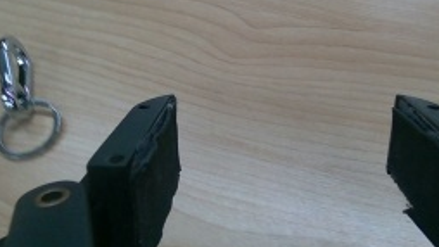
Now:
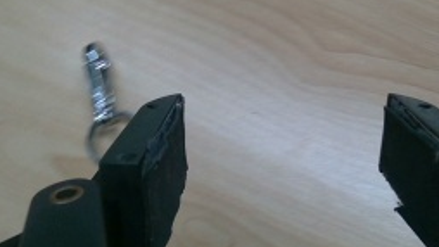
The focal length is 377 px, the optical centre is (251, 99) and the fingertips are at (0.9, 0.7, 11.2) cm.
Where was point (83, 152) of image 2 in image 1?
out of view
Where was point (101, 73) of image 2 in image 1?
[16, 66]
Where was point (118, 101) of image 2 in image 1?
[34, 94]
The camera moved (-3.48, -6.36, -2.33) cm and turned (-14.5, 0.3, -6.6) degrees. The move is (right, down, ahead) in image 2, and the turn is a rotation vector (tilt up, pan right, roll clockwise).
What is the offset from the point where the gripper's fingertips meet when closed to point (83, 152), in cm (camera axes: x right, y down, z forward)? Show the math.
Match in image 1: out of view, so can't triangulate
Depth by eye ≈ 19.6 cm
Right of the camera = (x − centre x) × depth / focal length = (83 − 251) × 19.6 / 377 = -8.7 cm
Down from the camera = (y − centre y) × depth / focal length = (152 − 99) × 19.6 / 377 = 2.8 cm
From the fingertips = (right, down, depth) − fingertips = (-8.7, 2.8, 19.6) − (0.9, 0.7, 11.2) = (-9.6, 2.1, 8.4) cm
Would closing now pinch that exact spot? no
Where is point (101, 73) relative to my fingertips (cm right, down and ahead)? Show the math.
Match in image 1: (16, 66)
Lens distortion: small
Without the rotation = (16, 66) rotated by (14.5, -0.3, 6.6) degrees = (9, -64)
Disparity in y = -64 − 73 = -137 px
Pixels from centre = -64 − 99 = -163 px
Depth = (focal length × move down − pixels from centre × move ahead) / disparity = (377 × (-6.36) − (-163) × (-2.33)) / (-137) = (-2397.72 − 379.79) / (-137) = -2777.51 / (-137) = 20.3 cm
Right of the camera = (x − centre x) × depth / focal length = (101 − 251) × 20.3 / 377 = -8.1 cm
Down from the camera = (y − centre y) × depth / focal length = (73 − 99) × 20.3 / 377 = -1.4 cm
From the fingertips = (right, down, depth) − fingertips = (-8.1, -1.4, 20.3) − (0.9, 0.7, 11.2) = (-9.0, -2.1, 9.1) cm
Would closing now pinch that exact spot? no
